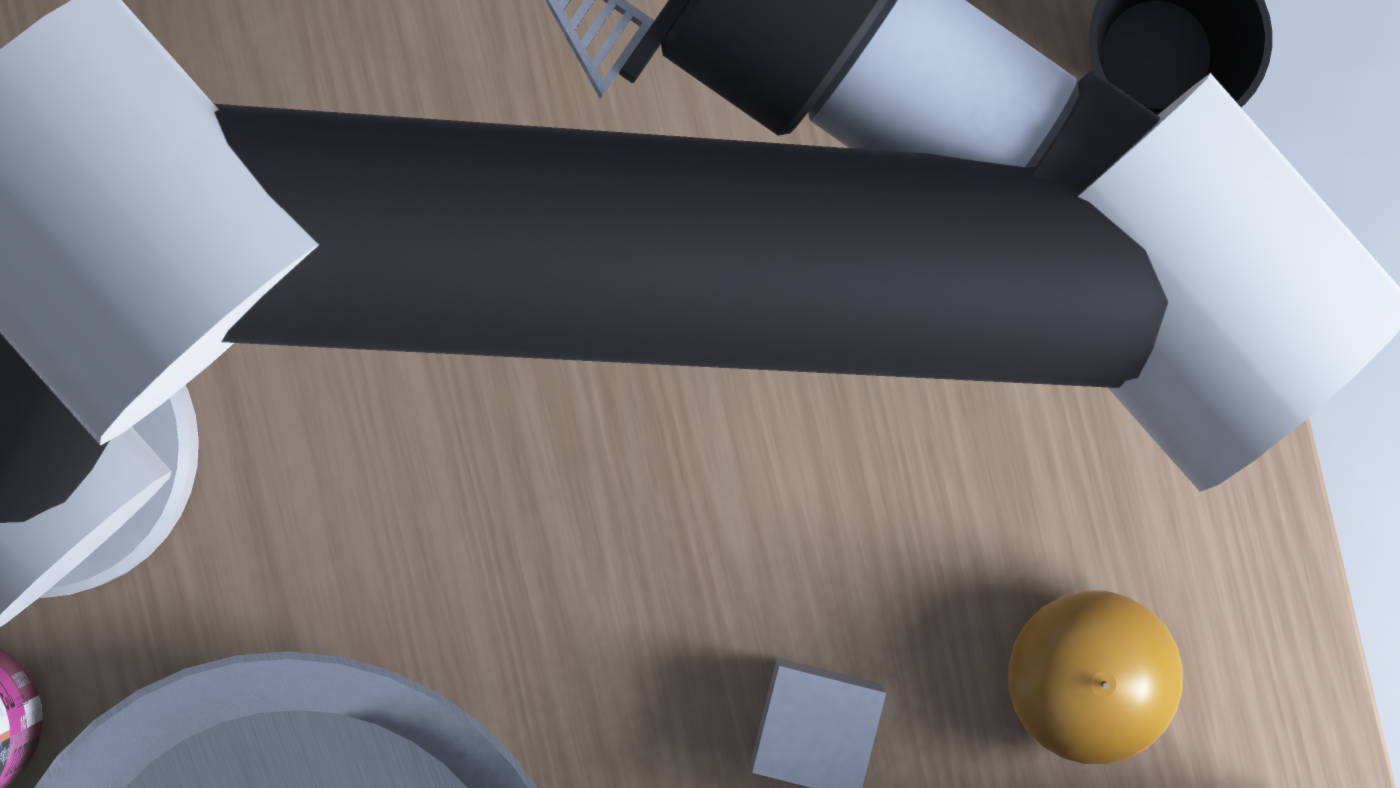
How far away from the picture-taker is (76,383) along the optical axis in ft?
3.706

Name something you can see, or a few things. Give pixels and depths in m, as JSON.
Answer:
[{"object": "cube", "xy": [817, 727], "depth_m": 1.547}]

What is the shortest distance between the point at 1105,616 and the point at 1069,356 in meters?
0.327

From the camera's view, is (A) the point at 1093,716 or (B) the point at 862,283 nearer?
(B) the point at 862,283

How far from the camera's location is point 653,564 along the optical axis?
1.591m

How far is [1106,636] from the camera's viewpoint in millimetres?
1531

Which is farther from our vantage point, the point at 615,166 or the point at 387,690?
the point at 387,690

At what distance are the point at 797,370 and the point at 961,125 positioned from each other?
0.308ft

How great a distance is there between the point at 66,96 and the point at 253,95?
1.559ft

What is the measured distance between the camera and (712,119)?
1.589 m

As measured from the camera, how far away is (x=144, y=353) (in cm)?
111.3

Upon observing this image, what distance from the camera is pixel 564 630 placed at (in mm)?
1591

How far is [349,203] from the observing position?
1.144 m

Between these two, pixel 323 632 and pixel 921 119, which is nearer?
pixel 921 119

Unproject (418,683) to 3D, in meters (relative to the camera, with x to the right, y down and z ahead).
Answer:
(-0.112, 0.115, 1.546)

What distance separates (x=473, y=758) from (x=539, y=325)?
0.428 meters

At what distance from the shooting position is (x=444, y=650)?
159.1 cm

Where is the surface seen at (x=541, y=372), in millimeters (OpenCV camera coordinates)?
(-65, -9, 1590)
